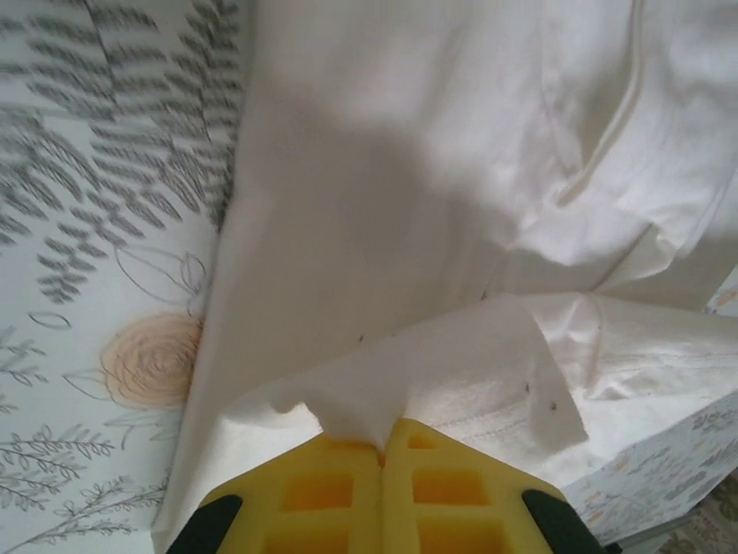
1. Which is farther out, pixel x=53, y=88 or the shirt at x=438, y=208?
The shirt at x=438, y=208.
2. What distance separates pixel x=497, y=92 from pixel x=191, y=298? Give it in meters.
Roughly 0.107 m.
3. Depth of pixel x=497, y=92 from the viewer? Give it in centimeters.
Roughly 12.9 cm.
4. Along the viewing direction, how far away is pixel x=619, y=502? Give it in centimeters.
Roughly 47.0 cm.
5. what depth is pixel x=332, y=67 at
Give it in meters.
Roughly 0.110 m.
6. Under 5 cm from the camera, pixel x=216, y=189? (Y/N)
N.
